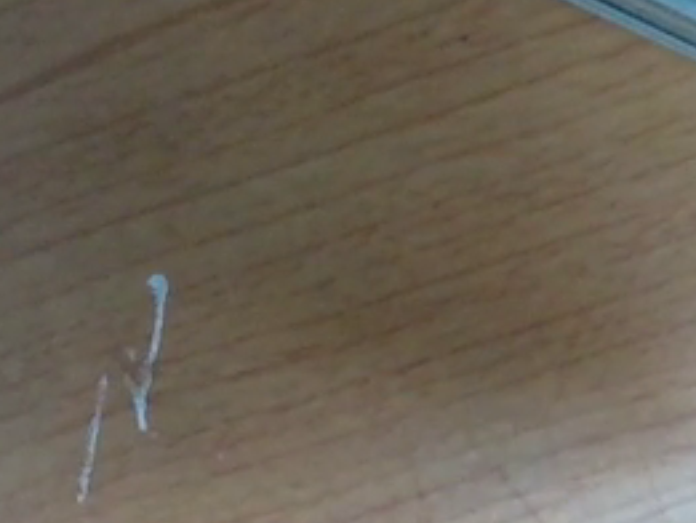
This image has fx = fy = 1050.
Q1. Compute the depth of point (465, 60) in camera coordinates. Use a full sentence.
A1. The distance between the lens and point (465, 60) is 0.127 m.

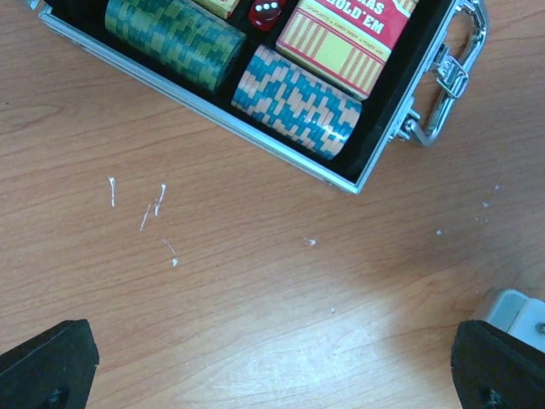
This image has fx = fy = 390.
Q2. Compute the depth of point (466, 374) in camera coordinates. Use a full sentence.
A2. The distance between the lens and point (466, 374) is 0.089 m.

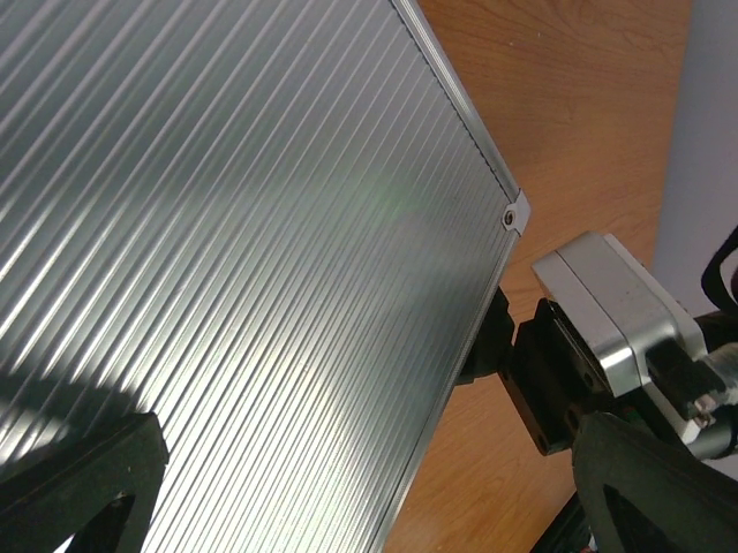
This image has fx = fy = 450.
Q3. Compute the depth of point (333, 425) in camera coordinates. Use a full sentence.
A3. The distance between the lens and point (333, 425) is 0.142 m.

